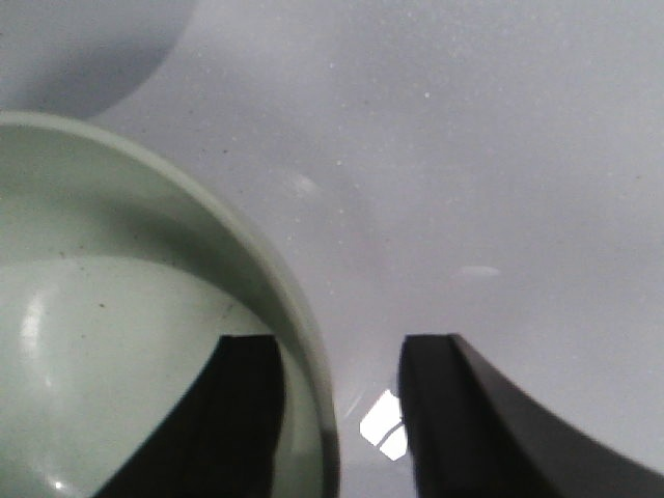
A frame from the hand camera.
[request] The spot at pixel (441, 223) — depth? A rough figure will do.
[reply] 142 mm
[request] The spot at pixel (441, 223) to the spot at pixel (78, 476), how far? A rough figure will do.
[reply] 130 mm
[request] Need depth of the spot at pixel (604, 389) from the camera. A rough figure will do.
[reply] 139 mm
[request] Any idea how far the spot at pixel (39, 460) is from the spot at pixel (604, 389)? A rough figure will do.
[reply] 162 mm
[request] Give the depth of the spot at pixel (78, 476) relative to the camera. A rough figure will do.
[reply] 153 mm
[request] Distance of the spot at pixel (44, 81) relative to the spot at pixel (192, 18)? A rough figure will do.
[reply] 51 mm
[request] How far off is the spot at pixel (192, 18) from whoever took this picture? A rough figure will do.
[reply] 149 mm
